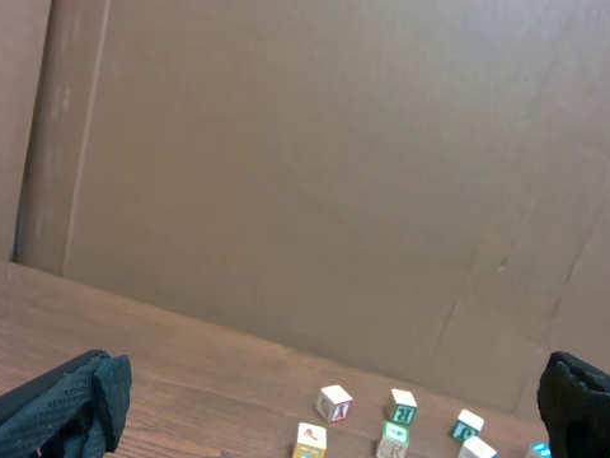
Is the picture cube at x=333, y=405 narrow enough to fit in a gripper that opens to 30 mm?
No.
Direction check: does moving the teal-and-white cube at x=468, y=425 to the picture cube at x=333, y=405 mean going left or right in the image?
Left.
